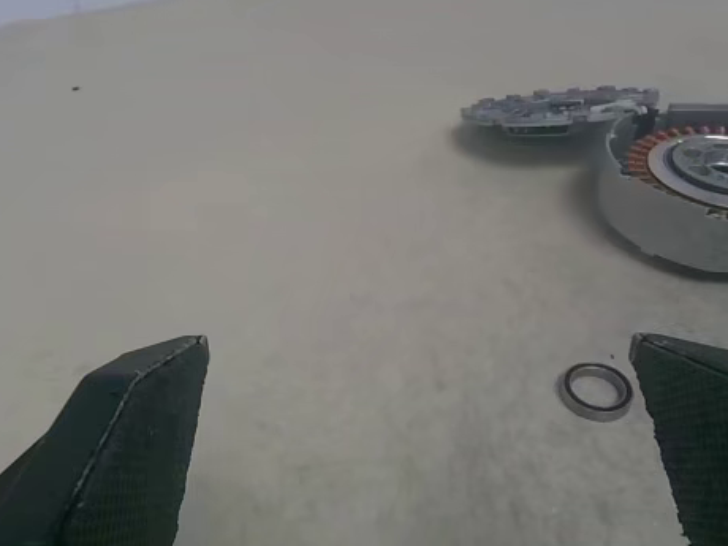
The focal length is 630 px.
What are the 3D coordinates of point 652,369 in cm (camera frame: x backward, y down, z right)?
(-9.6, 1.5, 4.4)

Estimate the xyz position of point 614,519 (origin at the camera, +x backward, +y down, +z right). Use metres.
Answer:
(-0.129, 0.052, 0.052)

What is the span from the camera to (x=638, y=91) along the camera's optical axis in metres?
0.263

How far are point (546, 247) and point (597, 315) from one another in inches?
1.33

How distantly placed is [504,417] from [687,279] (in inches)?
3.29

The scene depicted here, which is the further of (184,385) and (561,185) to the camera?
(561,185)

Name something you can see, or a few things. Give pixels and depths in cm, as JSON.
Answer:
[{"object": "motor housing", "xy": [725, 189], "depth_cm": 19.5}]

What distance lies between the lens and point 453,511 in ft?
0.432

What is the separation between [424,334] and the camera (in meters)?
0.175

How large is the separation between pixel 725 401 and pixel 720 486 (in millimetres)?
11

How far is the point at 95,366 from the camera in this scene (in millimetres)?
171

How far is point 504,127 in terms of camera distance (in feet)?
0.886

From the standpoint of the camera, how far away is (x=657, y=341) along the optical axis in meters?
0.095

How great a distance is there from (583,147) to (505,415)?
0.143 meters

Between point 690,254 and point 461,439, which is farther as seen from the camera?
point 690,254

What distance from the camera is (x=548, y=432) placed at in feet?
0.485

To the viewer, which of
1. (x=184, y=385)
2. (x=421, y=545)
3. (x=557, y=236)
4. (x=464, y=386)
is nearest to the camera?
(x=184, y=385)

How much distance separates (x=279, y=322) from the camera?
0.597 ft
